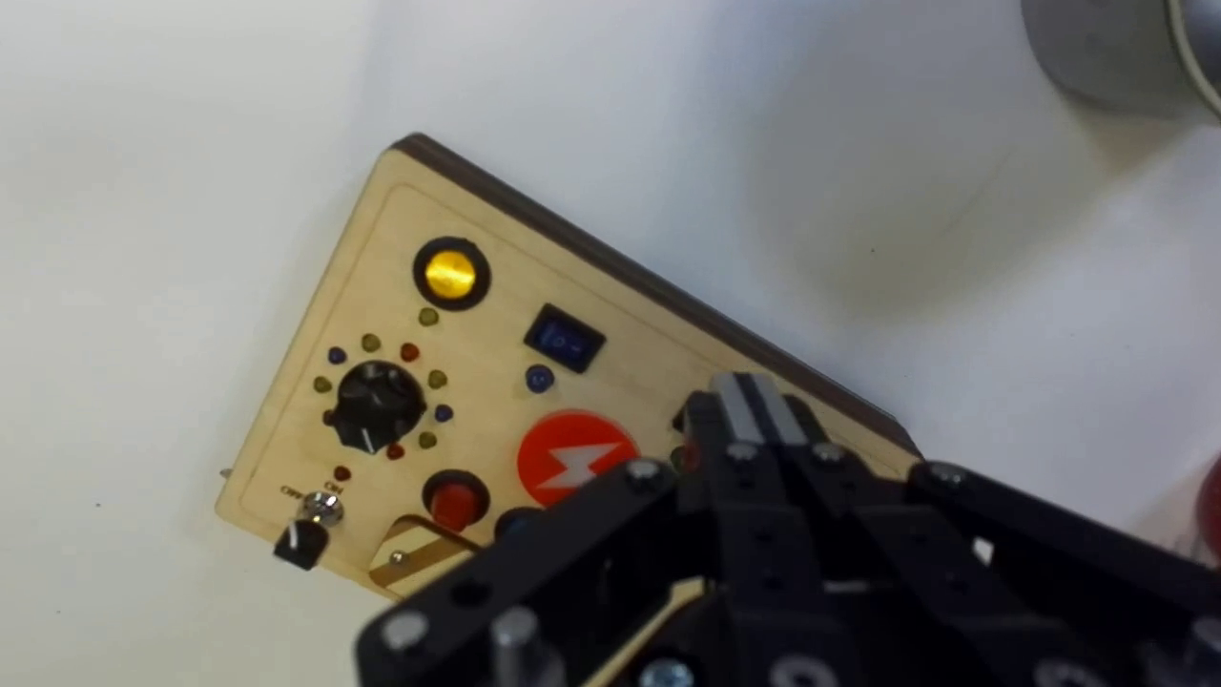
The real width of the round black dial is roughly twenty-eight millimetres.
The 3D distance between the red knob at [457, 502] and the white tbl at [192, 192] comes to one hundred thirty-one millimetres.
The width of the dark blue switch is twenty-one millimetres.
